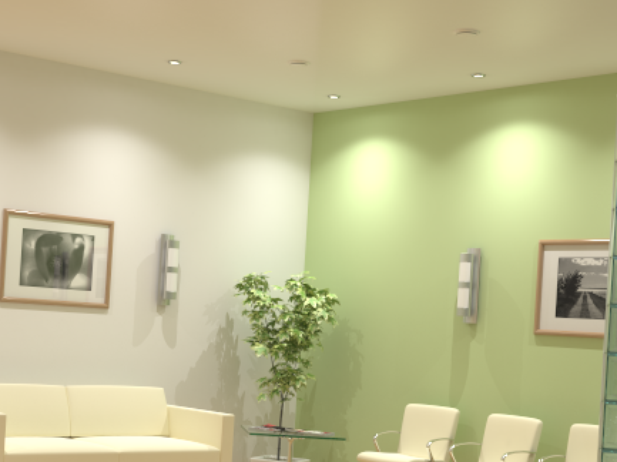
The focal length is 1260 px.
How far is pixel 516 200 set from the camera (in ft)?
32.0

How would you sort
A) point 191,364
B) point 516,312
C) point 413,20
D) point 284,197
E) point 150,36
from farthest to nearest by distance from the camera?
point 284,197 → point 191,364 → point 516,312 → point 150,36 → point 413,20

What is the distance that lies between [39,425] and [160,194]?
2281 mm

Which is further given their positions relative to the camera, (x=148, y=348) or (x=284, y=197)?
(x=284, y=197)

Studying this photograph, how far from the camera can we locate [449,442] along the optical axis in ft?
31.9

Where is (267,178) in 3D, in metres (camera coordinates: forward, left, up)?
(11.10, 0.37, 0.45)

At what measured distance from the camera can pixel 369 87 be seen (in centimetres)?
1019

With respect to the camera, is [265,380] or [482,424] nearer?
[482,424]

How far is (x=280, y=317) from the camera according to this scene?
10.5 meters

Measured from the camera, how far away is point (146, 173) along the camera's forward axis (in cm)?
1021

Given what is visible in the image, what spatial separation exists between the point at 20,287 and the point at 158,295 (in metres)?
1.29

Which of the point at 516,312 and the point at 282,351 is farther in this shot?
the point at 282,351

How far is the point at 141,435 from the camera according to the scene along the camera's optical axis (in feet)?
31.6

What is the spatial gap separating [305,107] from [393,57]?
2.26 metres

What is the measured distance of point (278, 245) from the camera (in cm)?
1118

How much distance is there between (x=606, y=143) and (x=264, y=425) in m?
3.32

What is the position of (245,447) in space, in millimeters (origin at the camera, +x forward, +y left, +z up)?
(10889, 541, -1873)

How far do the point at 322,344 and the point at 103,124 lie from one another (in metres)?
2.80

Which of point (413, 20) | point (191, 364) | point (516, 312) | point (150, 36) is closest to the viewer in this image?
point (413, 20)

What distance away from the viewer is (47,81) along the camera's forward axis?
9.59 m

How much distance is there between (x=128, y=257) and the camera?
33.1 ft

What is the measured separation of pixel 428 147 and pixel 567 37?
2.35 metres

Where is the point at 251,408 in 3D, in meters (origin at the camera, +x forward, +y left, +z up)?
(10.94, 0.49, -1.54)
